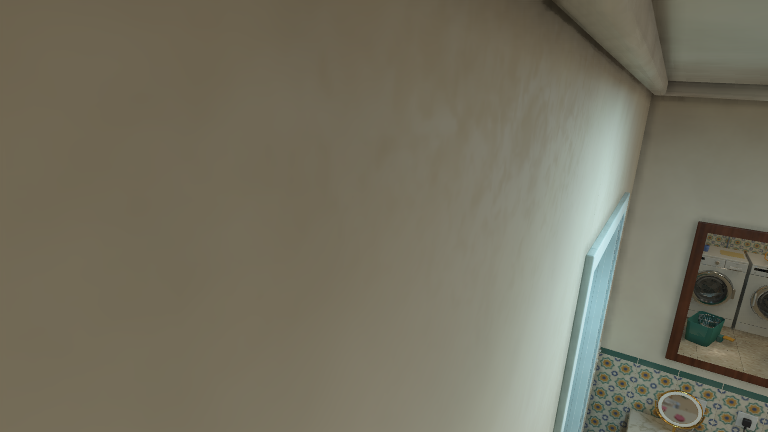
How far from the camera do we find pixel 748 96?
214.9 centimetres

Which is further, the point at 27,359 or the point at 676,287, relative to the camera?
the point at 676,287

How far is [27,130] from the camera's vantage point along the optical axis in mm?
99

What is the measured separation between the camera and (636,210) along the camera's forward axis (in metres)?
2.52

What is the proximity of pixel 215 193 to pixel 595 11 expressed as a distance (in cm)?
39.5

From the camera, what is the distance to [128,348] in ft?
0.42

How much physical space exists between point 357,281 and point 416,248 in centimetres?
6.2

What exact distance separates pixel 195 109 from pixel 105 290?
2.13 inches

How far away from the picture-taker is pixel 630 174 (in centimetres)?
209.1

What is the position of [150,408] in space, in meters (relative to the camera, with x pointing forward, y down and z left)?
(0.139, 0.057, 0.069)

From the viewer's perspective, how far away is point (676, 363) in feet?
8.40

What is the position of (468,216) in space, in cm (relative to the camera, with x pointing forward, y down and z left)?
(34.8, 0.0, -6.3)

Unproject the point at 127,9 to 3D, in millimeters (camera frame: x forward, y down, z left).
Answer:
(112, -49, 61)

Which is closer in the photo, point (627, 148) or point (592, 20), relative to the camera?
point (592, 20)

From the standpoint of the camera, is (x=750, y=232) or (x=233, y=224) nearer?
(x=233, y=224)

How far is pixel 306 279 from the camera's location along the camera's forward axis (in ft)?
0.63

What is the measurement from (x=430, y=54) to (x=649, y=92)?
2314mm

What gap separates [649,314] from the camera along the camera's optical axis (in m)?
2.59

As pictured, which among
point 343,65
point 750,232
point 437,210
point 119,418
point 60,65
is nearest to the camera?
point 60,65

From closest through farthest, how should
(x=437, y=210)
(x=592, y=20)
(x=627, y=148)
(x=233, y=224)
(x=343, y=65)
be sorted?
(x=233, y=224) → (x=343, y=65) → (x=437, y=210) → (x=592, y=20) → (x=627, y=148)

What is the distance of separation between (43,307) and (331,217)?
109 mm

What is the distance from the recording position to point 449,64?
27.1 cm

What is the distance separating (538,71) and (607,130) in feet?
2.18
